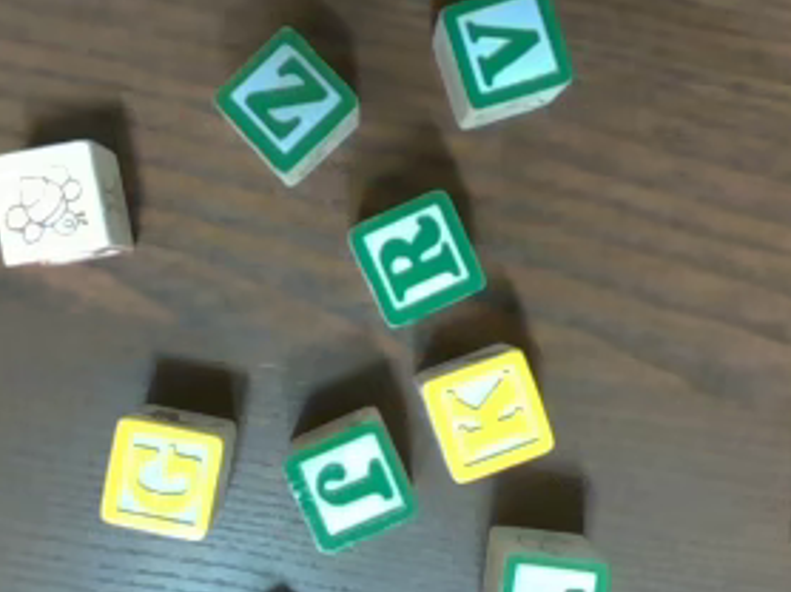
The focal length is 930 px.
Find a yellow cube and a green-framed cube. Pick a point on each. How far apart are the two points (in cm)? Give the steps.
Yellow cube: at (479, 391), depth ~ 25.6 cm
Green-framed cube: at (288, 106), depth ~ 25.2 cm
Difference in the image plane ~ 9.4 cm
Depth difference = 25.6 - 25.2 = 0.4 cm
Distance = sqrt(difference in the image plane**2 + depth difference**2) = sqrt(9.4**2 + 0.4**2) = 9.4 cm
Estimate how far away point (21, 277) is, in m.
0.284
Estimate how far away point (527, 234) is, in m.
0.285
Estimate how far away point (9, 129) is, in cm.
28.2
